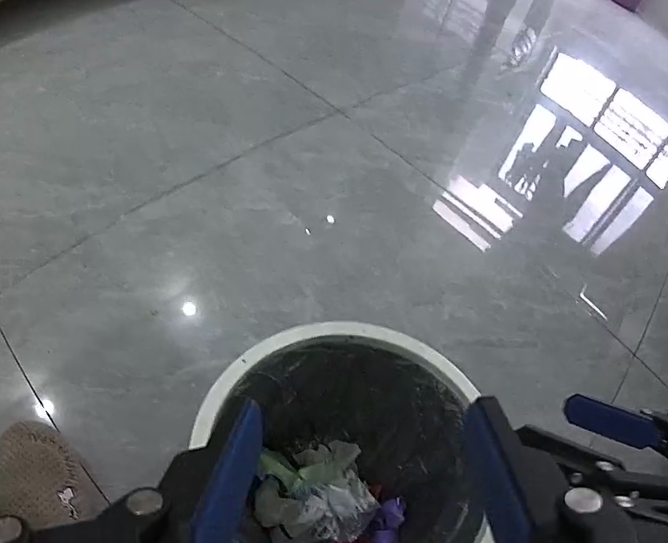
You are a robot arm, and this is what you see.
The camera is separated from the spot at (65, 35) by 108.1 centimetres.
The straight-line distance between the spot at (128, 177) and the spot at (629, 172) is 130.2 centimetres.
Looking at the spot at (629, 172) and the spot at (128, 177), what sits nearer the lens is the spot at (128, 177).
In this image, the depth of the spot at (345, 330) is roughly 41.6 centimetres.
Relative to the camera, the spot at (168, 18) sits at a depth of 120.6 centimetres.
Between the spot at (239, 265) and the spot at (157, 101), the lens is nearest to the spot at (239, 265).
